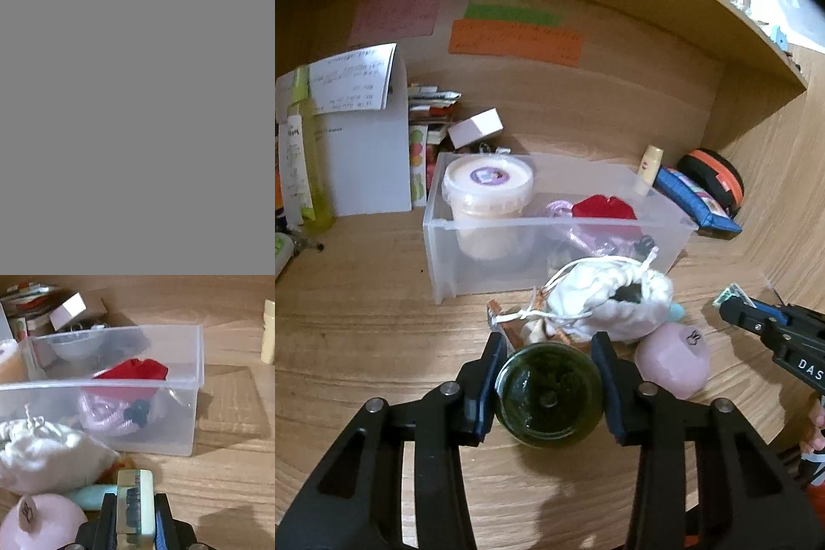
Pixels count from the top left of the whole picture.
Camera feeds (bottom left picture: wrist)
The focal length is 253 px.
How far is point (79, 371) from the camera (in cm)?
36.4
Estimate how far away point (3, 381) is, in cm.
22.1
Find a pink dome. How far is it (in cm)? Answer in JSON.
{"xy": [42, 532], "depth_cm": 12.9}
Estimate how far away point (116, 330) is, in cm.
30.7
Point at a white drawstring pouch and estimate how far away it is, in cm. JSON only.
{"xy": [42, 458], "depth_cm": 15.1}
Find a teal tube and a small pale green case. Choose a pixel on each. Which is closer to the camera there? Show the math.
Teal tube: at (92, 495), depth ≈ 17.5 cm
Small pale green case: at (134, 511), depth ≈ 10.4 cm
Depths: 10.4 < 17.5
Closer to the camera: small pale green case
